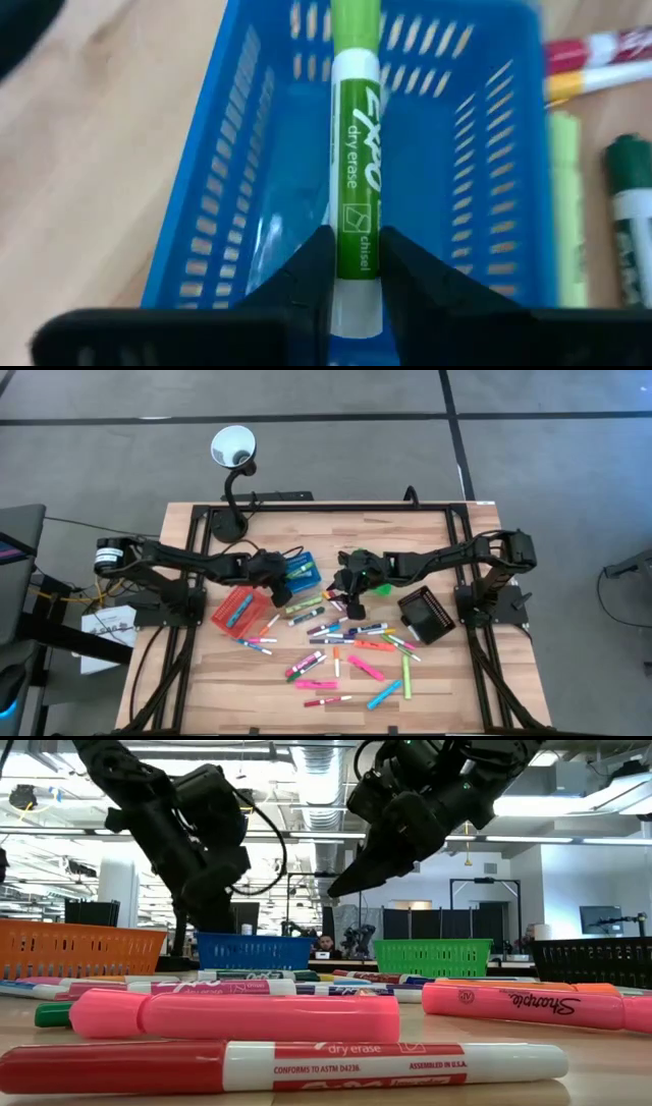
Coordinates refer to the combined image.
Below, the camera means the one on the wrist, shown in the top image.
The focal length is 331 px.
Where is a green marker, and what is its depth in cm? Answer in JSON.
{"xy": [355, 161], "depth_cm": 10.3}
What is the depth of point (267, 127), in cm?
15.7
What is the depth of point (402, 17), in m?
0.134
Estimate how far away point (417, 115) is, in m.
0.169
